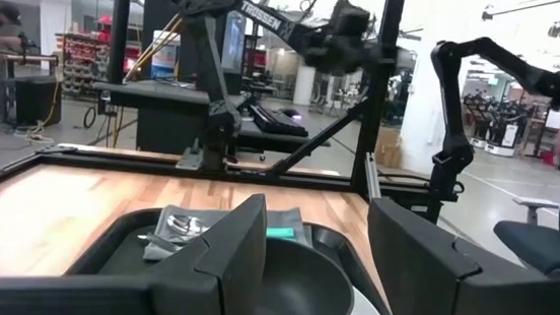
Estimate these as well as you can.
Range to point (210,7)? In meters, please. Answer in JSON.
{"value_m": 0.67}
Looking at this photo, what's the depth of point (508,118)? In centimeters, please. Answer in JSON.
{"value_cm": 433}
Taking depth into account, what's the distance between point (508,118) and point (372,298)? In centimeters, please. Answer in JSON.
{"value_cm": 501}
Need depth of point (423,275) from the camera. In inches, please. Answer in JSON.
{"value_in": 3}
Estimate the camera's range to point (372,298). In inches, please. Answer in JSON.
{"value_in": 14}
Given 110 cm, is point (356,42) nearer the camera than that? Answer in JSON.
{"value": true}
